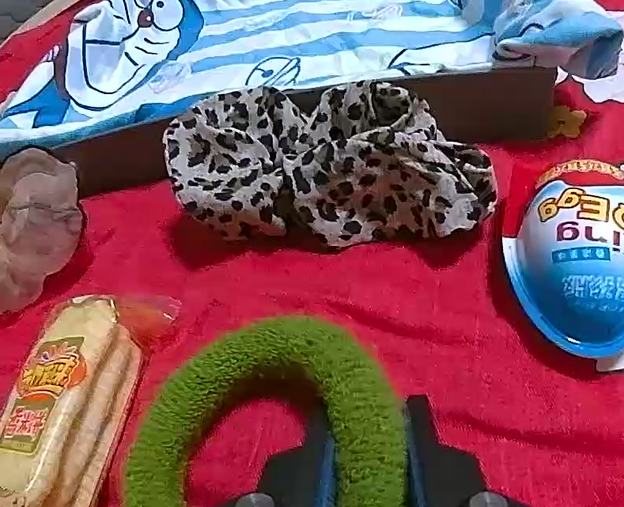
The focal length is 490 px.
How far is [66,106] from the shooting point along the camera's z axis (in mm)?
293

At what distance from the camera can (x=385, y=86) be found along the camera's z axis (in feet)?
0.52

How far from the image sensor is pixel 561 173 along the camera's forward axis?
5.10 inches

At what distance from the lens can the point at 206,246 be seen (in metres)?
0.19

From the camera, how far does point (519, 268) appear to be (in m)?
0.13

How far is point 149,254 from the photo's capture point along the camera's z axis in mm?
198

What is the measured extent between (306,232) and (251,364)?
6.3 centimetres

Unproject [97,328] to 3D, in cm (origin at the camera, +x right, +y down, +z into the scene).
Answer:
(-6.8, 2.2, 14.2)

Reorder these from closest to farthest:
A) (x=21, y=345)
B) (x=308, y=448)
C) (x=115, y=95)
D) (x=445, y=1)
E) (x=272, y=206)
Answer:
1. (x=308, y=448)
2. (x=272, y=206)
3. (x=21, y=345)
4. (x=445, y=1)
5. (x=115, y=95)

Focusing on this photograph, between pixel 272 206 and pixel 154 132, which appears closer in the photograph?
pixel 272 206

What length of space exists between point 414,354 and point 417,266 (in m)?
0.03

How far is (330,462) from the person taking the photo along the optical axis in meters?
0.10

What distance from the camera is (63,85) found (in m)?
0.29

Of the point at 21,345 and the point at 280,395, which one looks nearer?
the point at 280,395

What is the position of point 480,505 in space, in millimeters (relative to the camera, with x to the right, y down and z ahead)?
(28, 44, 73)

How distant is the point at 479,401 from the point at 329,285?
0.06 m

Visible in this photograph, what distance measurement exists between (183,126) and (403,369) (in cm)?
11.7

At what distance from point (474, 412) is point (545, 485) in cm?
2.8

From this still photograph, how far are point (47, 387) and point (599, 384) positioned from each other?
163mm

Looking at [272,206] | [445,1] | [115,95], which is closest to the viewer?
[272,206]

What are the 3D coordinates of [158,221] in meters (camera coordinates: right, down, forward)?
(-0.069, -0.015, 0.211)

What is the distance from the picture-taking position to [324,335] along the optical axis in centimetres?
12.3

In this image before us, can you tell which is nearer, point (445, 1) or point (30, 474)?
point (30, 474)
